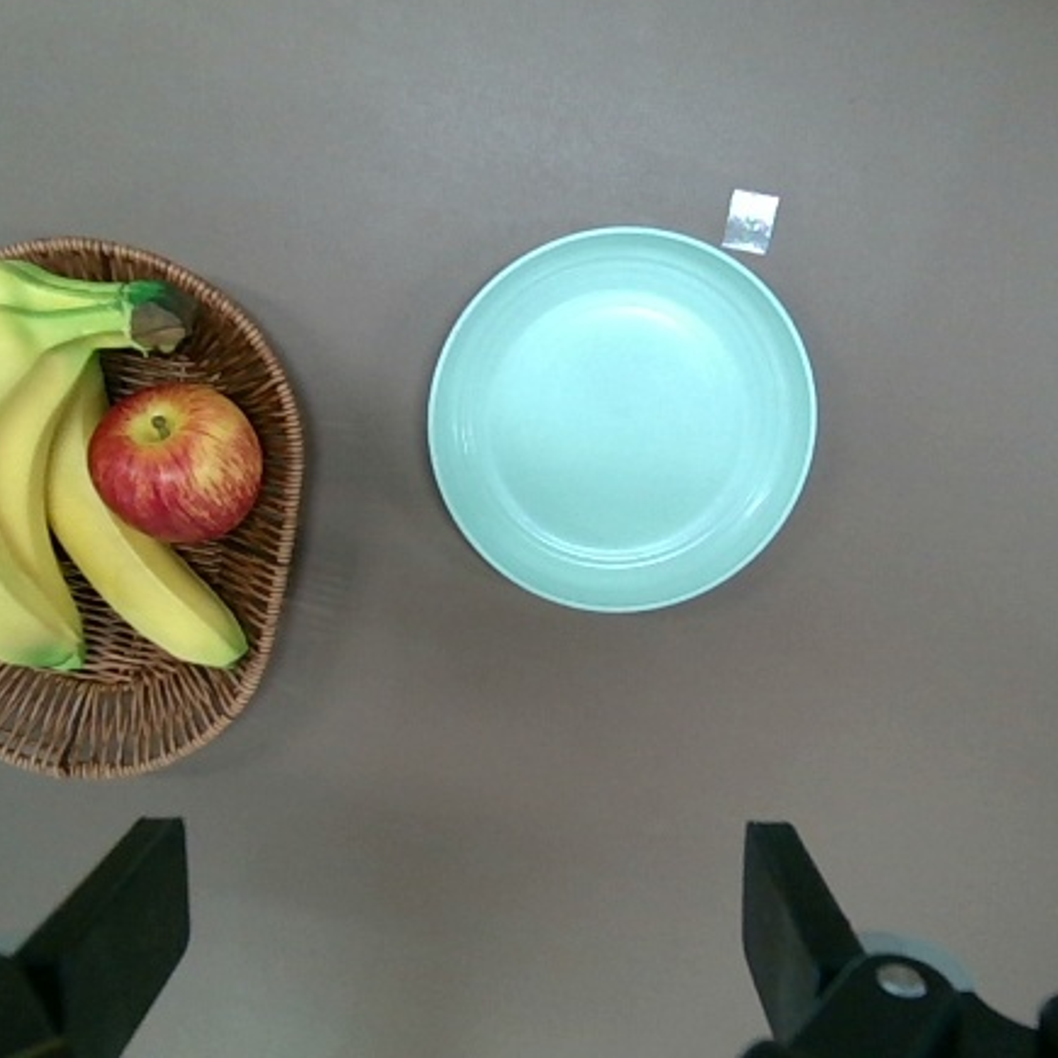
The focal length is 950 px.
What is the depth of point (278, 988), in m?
0.574
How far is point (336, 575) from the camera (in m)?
0.515
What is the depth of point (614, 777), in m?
0.549
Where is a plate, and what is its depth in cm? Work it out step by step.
Pixel: (626, 400)
Edges: (484, 557), (759, 282)
Apparent size = sqrt((759 - 484)^2 + (557 - 282)^2) = 389 px
Physical size ≈ 19.7 cm
Depth = focal length * physical size / apparent size = 950 * 19.7 / 389 = 48.1 cm
